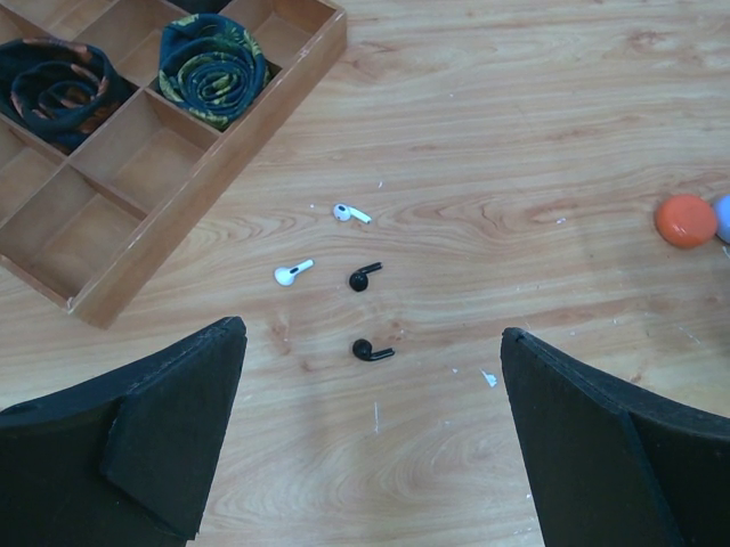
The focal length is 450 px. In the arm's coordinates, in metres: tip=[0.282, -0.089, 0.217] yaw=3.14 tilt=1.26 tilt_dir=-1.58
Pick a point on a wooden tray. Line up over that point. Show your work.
Wooden tray: at (95, 217)
Going straight down, the gripper lands at: (360, 404)
Offset right in the image ~ -0.228 m
Offset up in the image ~ 0.144 m
Image right, in the arm's axes = (cos(yaw), sin(yaw)) = (cos(3.14), sin(3.14)) = (-1.000, 0.002)
Image up, in the arm's axes = (-sin(yaw), cos(yaw)) = (-0.002, -1.000)
Move = offset right * image right + offset up * image up = -0.228 * (-1.000, 0.002) + 0.144 * (-0.002, -1.000) = (0.228, -0.144) m
Goal = tip + move = (0.282, -0.089) + (0.228, -0.144) = (0.510, -0.233) m
Distance to move = sqrt(0.228**2 + (-0.144)**2) = 0.270 m
Lined up before the move (within 0.02 m)? 0.270 >= 0.02, so no
